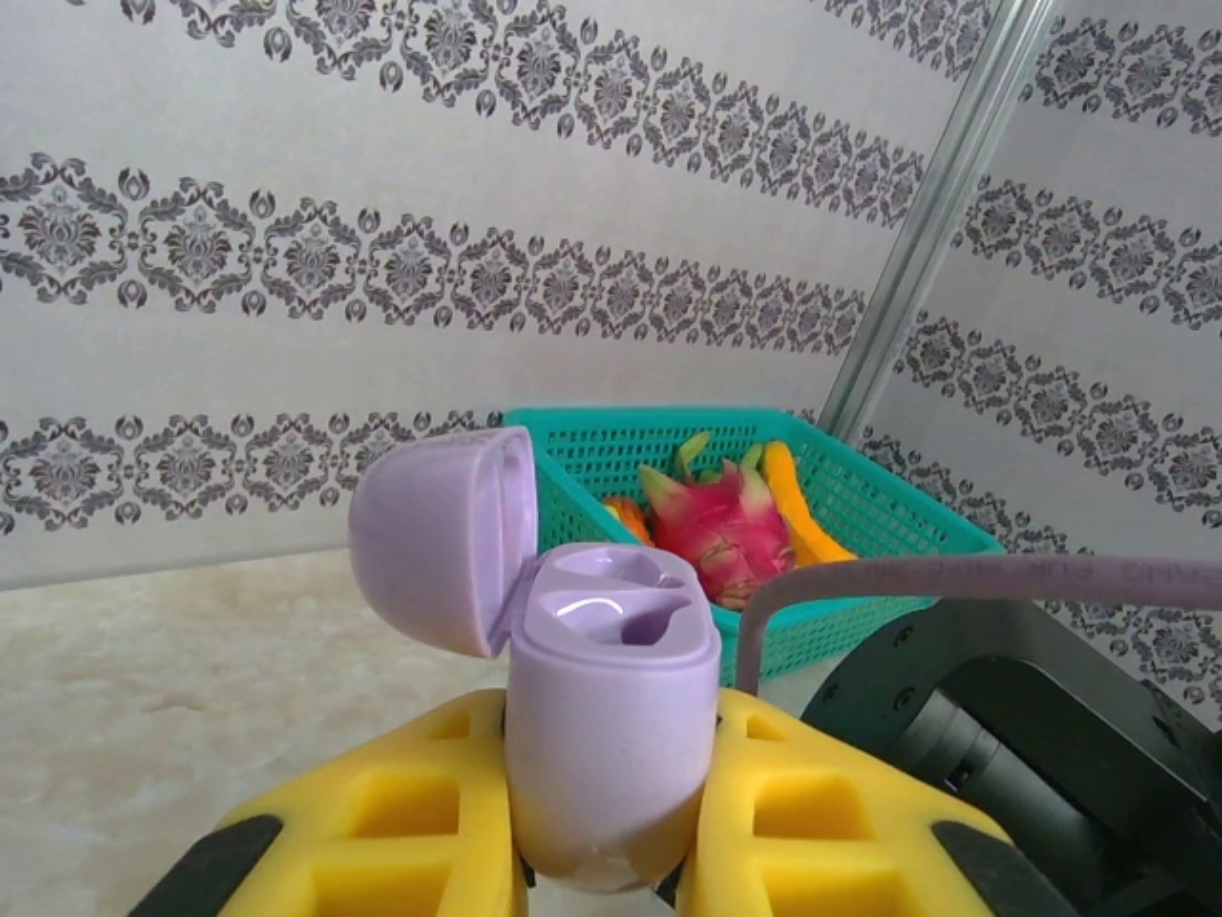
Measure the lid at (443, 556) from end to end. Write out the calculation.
Actual size ≈ 2.4 cm
Endpoints: (443, 436), (443, 648)
Size in the image = 648 − 436 = 212 px
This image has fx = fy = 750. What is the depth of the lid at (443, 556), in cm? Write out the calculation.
Depth = focal length × actual size / size in the image = 750 × 2.4 / 212 = 8.5 cm
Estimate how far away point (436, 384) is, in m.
0.523
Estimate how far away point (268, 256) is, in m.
0.417
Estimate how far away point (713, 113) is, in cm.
54.6
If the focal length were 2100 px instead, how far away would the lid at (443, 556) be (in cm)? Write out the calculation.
Depth = focal length × actual size / size in the image = 2100 × 2.4 / 212 = 23.8 cm
